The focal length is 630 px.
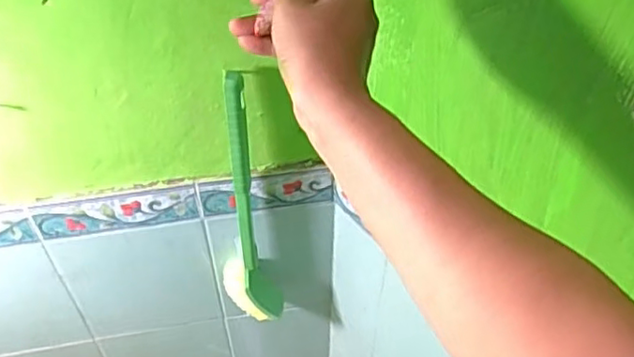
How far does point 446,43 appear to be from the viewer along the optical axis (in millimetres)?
559

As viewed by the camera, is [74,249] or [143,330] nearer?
[74,249]

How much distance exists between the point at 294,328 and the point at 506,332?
31.74 inches

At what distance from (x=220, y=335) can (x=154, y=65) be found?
1.832 feet

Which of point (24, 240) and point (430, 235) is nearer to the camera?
point (430, 235)

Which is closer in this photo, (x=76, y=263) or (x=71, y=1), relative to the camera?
(x=71, y=1)

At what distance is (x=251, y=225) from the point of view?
0.836m

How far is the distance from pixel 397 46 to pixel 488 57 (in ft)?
0.395

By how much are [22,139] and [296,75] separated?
438 mm

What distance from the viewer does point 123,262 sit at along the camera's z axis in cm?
87.0

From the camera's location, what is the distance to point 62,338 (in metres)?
0.987

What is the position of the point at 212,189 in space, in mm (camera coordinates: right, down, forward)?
(-133, 14, 797)

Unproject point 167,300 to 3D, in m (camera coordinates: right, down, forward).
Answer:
(-0.229, 0.186, 0.960)

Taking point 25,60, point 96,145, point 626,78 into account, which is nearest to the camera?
point 626,78

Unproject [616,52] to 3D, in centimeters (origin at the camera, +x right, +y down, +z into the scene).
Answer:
(20.0, -8.4, 41.9)

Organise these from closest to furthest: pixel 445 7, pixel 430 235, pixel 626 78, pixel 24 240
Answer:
pixel 430 235 → pixel 626 78 → pixel 445 7 → pixel 24 240

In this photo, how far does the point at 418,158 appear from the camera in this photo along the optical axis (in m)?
0.356

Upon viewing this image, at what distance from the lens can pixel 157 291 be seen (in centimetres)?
93.9

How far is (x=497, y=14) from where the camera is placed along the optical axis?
0.496m

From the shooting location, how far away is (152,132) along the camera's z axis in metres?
0.723

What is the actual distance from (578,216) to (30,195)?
61.7 cm

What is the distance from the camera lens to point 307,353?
1.155 m

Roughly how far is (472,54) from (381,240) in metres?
0.235
